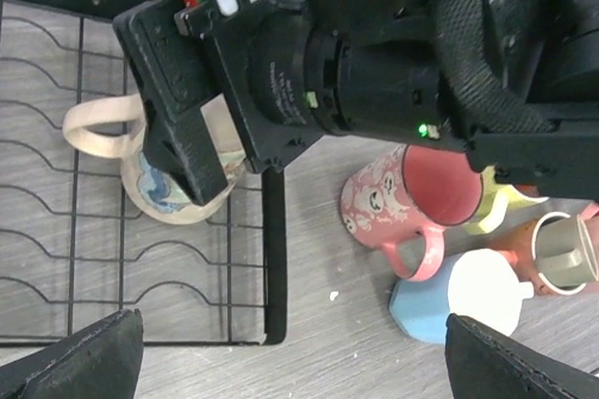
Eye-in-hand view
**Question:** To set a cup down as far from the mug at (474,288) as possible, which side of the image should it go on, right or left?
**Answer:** left

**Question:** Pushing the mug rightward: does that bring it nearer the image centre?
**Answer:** no

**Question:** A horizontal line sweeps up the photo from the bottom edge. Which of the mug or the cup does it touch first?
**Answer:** the mug

